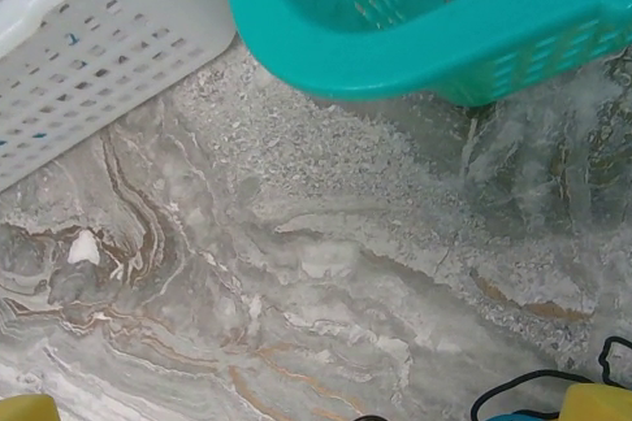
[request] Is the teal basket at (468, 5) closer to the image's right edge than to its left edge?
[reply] yes
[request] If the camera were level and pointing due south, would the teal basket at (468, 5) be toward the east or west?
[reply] west
